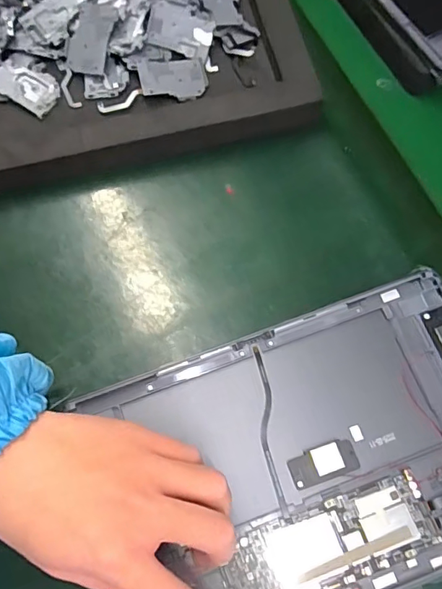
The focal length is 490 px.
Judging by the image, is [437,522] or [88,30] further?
[88,30]

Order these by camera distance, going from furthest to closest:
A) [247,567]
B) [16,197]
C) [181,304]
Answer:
[16,197] > [181,304] > [247,567]

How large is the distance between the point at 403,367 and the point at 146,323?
171 millimetres

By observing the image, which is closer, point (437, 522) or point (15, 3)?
point (437, 522)

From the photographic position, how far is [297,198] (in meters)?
0.371

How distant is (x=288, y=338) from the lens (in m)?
0.306

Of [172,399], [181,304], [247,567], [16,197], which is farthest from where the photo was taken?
[16,197]

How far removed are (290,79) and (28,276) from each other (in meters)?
0.243

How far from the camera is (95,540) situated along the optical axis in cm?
19.9

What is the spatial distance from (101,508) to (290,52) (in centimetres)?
35.9

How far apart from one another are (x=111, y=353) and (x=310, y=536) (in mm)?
171

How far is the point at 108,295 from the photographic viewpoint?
13.52 inches

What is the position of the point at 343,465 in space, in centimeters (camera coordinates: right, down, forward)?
(7.2, 10.3, 27.7)

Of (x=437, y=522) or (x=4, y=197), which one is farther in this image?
(x=4, y=197)

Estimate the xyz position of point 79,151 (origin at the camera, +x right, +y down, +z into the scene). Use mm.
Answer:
(-101, -99, 358)

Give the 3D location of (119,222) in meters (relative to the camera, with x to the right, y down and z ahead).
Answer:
(-0.075, -0.050, 0.364)

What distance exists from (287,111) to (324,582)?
317 mm

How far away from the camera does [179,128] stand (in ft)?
1.206

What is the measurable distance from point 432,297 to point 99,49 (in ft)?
0.999

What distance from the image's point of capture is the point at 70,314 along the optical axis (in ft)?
1.111

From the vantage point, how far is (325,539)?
26.3 cm

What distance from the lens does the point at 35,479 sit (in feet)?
0.682

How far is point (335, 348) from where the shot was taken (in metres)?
0.306
